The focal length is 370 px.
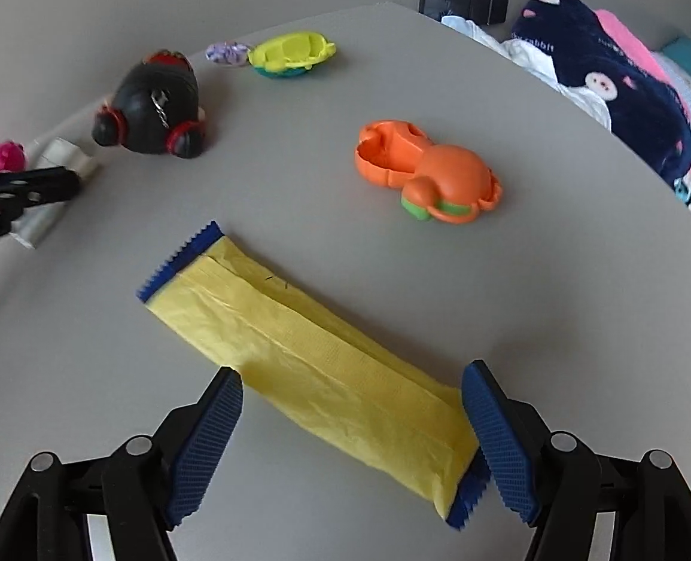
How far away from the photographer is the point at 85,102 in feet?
0.786

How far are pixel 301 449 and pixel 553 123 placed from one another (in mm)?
254

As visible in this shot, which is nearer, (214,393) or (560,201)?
(214,393)

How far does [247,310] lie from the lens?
134 mm

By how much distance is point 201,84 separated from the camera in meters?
0.241

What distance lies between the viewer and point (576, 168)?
19.1cm

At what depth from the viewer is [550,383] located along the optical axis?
13.0 cm

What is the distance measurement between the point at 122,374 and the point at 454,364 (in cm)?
14.0

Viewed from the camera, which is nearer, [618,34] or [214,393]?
[214,393]

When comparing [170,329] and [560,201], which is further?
[560,201]

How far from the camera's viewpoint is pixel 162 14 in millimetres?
223

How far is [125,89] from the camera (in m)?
0.161

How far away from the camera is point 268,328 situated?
0.424 ft

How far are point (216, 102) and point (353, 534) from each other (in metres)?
0.261

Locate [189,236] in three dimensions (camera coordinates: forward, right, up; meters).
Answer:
(0.168, -0.077, 0.021)

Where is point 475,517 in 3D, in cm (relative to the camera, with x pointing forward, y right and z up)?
(10.7, 4.7, -8.6)

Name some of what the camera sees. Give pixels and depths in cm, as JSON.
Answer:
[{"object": "dark blue patterned blanket", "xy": [613, 82], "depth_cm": 30.3}]

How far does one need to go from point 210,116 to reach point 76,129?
0.458ft
